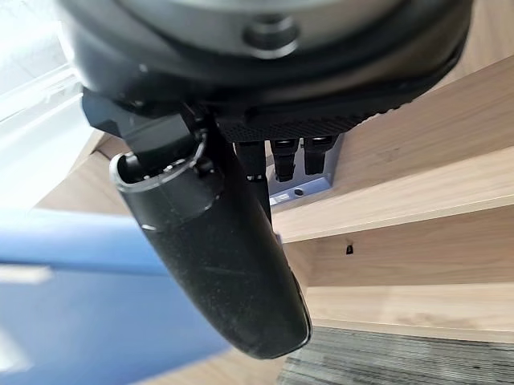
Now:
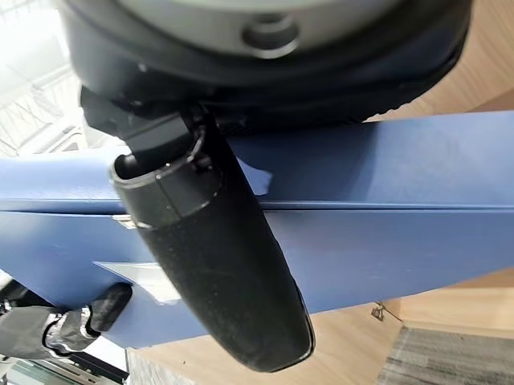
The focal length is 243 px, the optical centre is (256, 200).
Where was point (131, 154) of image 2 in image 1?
on the gripper
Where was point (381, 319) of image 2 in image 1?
hidden
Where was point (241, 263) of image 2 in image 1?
on the gripper
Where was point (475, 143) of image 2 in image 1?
out of view
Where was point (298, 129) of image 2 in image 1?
moved
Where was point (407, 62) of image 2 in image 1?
on the gripper
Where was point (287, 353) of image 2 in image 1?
on the gripper
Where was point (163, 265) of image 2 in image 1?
on the gripper
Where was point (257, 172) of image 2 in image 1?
moved
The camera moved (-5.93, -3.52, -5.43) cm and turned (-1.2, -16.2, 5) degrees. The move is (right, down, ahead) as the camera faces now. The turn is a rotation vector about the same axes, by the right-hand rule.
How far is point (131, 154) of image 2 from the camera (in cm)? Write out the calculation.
In image 1: it moves with the camera, so can't triangulate
Depth ≈ 6.2 cm
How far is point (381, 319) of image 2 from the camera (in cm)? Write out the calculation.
In image 1: hidden, so can't triangulate
Depth ≈ 71.5 cm
